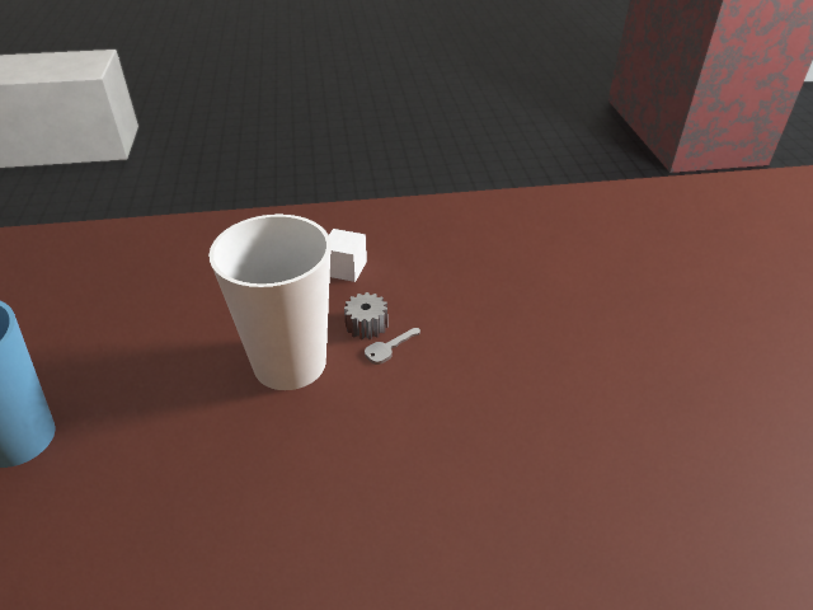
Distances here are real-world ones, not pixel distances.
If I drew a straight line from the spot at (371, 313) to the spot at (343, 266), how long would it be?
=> 2.9 inches
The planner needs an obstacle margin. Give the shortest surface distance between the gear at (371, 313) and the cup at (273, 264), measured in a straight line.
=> 1.0 inches
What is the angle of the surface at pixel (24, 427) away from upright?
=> 6°
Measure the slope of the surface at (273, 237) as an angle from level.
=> 84°
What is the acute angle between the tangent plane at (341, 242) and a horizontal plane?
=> 0°
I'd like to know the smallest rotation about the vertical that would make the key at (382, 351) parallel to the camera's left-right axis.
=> 39°
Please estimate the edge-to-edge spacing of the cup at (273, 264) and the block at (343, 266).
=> 3.0 inches
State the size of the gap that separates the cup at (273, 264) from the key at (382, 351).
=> 1.2 inches
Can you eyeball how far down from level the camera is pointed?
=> 42°
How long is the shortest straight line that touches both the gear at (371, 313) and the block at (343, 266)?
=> 1.6 inches
